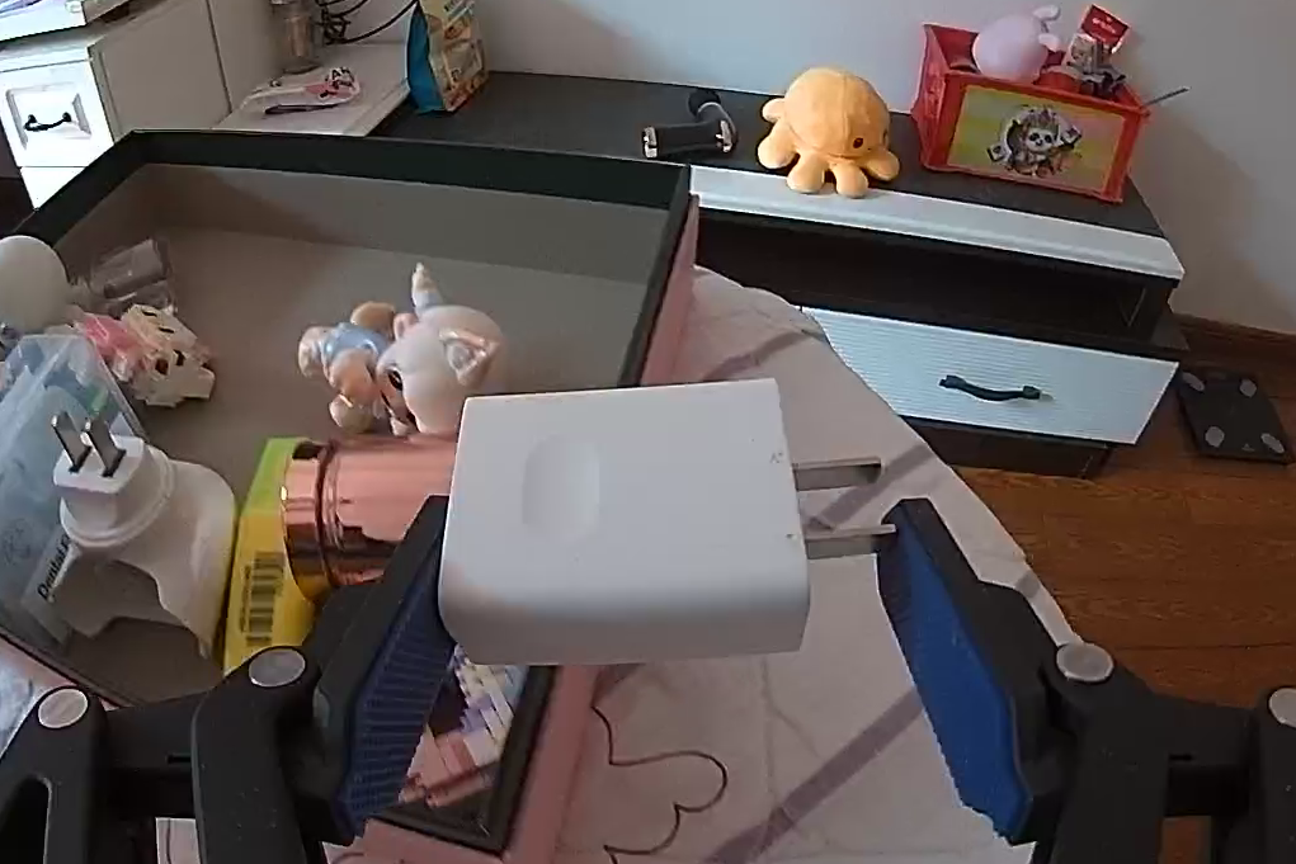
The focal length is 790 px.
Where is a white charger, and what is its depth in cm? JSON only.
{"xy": [620, 522], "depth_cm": 10.3}
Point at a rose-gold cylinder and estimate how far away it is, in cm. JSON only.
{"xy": [366, 496], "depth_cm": 17.8}
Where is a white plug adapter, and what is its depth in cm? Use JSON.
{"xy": [137, 522], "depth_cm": 16.1}
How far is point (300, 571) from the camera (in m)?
0.173
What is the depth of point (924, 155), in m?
1.116
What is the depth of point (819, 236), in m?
1.081
